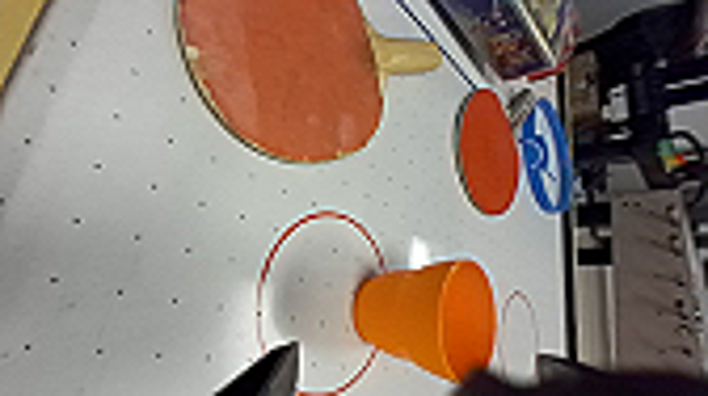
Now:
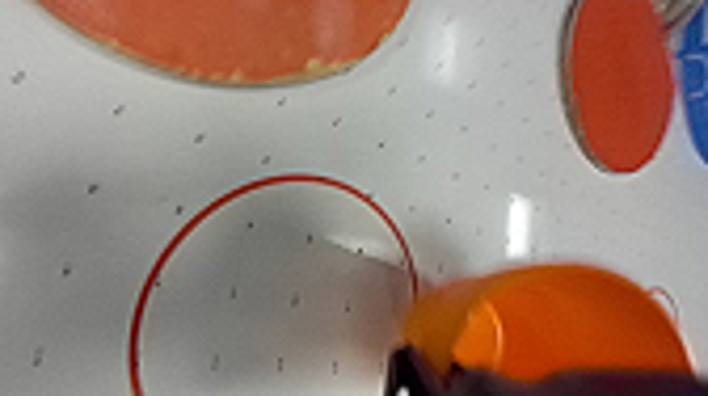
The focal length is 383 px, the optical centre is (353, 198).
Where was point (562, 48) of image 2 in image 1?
[455, 139]
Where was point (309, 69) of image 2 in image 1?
[337, 155]
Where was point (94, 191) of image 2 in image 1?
[241, 219]
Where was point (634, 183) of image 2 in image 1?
[500, 222]
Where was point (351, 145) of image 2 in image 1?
[353, 196]
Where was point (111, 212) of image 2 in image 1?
[248, 231]
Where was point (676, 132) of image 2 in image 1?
[523, 190]
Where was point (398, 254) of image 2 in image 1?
[374, 262]
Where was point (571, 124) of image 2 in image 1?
[461, 184]
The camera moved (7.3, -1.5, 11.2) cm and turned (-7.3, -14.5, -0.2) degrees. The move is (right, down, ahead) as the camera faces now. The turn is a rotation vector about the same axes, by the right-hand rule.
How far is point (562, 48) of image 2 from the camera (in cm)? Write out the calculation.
In image 1: (455, 139)
Lens distortion: small
Without the rotation = (455, 139) rotated by (7.3, 14.5, 0.2) degrees = (575, 78)
Shift in y = 78 - 48 = 30 px
Pixels from centre = 78 - 198 = -120 px
Depth = (focal length * move down - pixels from centre * move ahead) / shift = (383 * (-1.5) - (-120) * 11.2) / 30 = (-574.5 - (-1344)) / 30 = 769.5 / 30 = 25.6 cm
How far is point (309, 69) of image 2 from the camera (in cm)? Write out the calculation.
In image 1: (337, 155)
Lens distortion: small
Without the rotation = (337, 155) rotated by (7.3, 14.5, 0.2) degrees = (436, 103)
Shift in x = 436 - 309 = 127 px
Pixels from centre = 436 - 353 = 83 px
Depth = (focal length * move right - pixels from centre * move ahead) / shift = (383 * 7.3 - 83 * 11.2) / 127 = (2795.9 - 929.6) / 127 = 1866.3 / 127 = 14.7 cm
